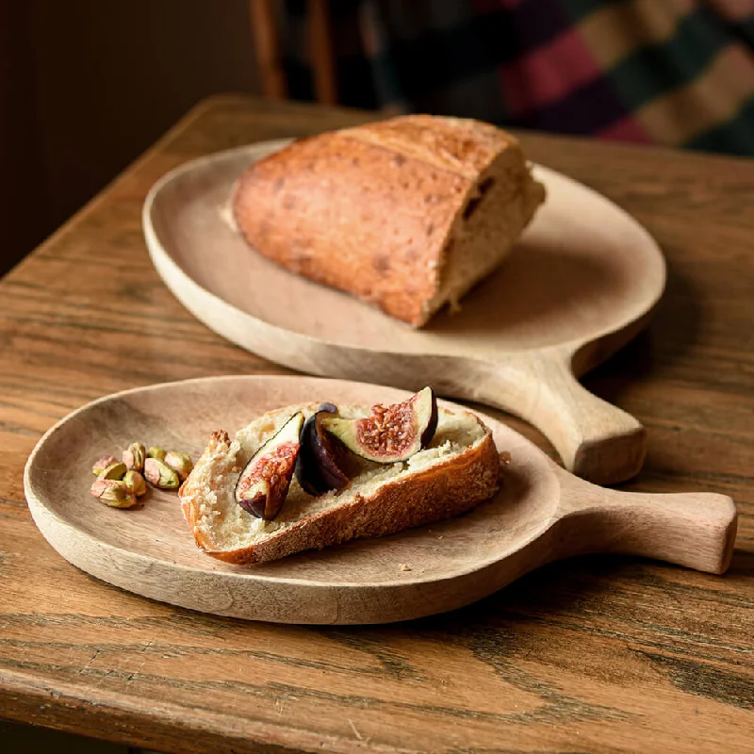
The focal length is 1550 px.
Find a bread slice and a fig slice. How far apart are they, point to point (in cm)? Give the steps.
Bread slice: at (347, 508), depth ≈ 62.3 cm
Fig slice: at (389, 429), depth ≈ 65.1 cm
Gap in the image plane ≈ 3.5 cm
Depth gap = 65.1 - 62.3 = 2.8 cm
Straight-line distance = √(gap in the image plane² + depth gap²) = √(3.5² + 2.8²) = 4.5 cm
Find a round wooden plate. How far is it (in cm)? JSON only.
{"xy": [346, 568], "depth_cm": 62.0}
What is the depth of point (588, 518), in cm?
64.2
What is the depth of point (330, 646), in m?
0.60
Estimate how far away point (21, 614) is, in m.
0.61
